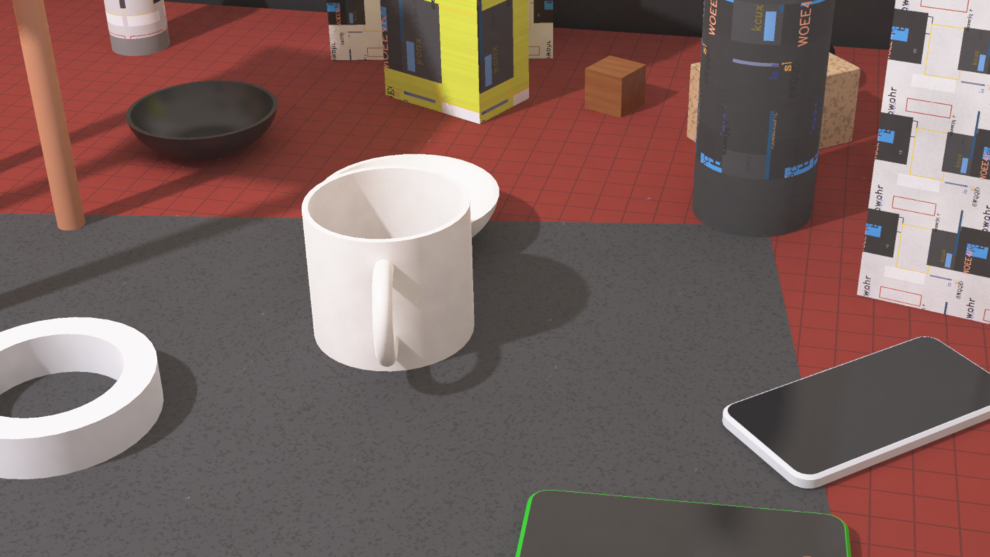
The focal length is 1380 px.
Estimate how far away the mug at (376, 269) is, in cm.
73.2
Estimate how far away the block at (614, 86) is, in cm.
102.9
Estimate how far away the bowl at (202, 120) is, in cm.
100.2
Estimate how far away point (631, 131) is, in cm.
99.9
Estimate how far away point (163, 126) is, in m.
1.000
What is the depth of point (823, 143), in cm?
96.4
